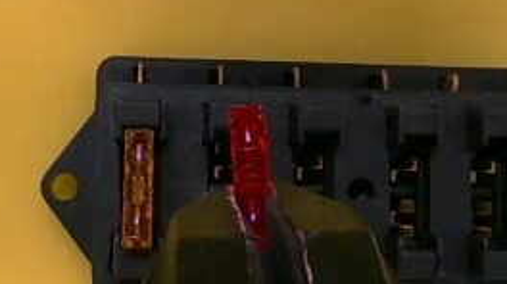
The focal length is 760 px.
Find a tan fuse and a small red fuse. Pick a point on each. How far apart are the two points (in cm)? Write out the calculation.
Tan fuse: at (139, 141), depth ≈ 12.0 cm
Small red fuse: at (246, 121), depth ≈ 10.4 cm
Difference across the image ≈ 1.6 cm
Depth difference = 12.0 - 10.4 = 1.6 cm
Total distance = sqrt(difference across the image^2 + depth difference^2) = sqrt(1.6^2 + 1.6^2) = 2.3 cm
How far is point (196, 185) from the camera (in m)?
0.12
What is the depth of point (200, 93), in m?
0.12
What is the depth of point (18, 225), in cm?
14.4
